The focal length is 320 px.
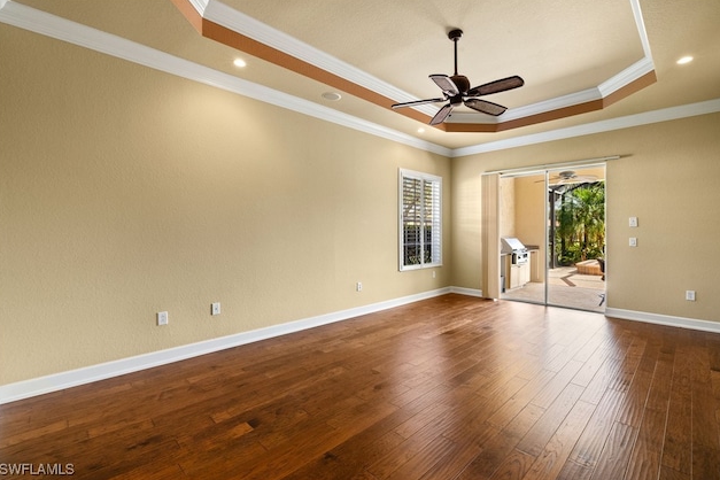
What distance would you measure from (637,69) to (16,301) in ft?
21.3

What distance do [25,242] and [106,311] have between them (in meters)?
0.78

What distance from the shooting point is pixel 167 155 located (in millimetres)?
3186

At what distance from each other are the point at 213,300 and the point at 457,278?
486 cm

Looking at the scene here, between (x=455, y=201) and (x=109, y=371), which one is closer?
(x=109, y=371)

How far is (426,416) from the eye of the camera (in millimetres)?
2258

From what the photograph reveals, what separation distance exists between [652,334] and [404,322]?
3070mm

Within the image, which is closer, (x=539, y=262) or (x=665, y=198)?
(x=665, y=198)

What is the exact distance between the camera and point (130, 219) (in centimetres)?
300

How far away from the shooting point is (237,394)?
2612mm

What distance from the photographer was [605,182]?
4.97m

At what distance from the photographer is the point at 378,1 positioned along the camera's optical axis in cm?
274

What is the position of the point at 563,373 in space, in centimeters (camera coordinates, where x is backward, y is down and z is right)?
(-292, 121, 184)

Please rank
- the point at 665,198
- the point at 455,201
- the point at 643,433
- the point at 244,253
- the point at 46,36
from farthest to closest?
the point at 455,201 → the point at 665,198 → the point at 244,253 → the point at 46,36 → the point at 643,433

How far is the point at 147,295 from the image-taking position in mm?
3087

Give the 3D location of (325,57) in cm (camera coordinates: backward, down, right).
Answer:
(-358, -201, -38)

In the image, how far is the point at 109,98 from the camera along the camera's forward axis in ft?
9.42

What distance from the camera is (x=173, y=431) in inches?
84.0

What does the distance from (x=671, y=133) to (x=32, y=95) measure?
709cm

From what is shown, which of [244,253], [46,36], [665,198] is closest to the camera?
[46,36]

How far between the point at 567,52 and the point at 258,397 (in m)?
4.56

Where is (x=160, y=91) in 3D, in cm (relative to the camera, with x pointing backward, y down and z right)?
(-313, -143, -191)

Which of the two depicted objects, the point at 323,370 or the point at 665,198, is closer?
the point at 323,370
